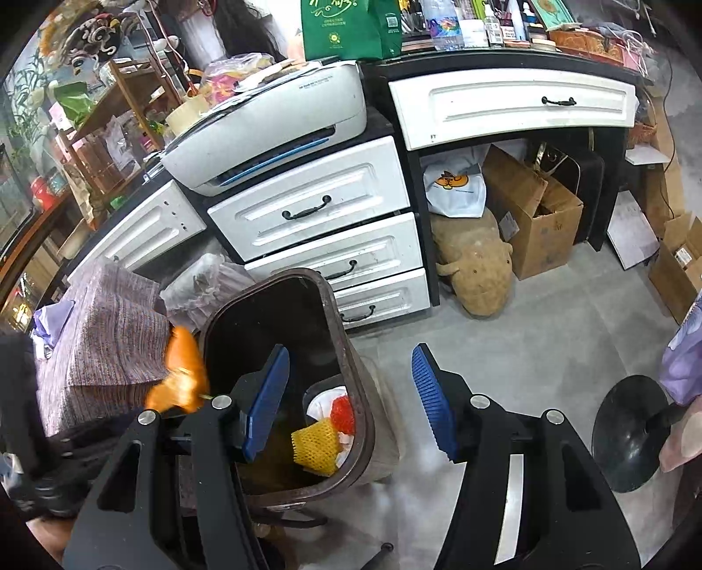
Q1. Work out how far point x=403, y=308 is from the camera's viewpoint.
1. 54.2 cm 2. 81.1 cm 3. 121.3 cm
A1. 2

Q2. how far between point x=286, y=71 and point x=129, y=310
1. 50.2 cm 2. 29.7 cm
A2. 1

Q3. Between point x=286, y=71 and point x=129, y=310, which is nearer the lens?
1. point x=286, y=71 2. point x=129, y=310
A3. 2

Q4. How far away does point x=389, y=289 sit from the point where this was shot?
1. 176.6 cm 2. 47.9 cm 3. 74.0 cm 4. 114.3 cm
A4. 3

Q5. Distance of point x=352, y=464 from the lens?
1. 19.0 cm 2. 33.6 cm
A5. 1

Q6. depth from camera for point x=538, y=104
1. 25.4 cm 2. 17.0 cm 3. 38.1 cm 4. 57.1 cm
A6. 3

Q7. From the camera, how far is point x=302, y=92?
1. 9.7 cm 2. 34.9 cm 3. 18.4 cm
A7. 2

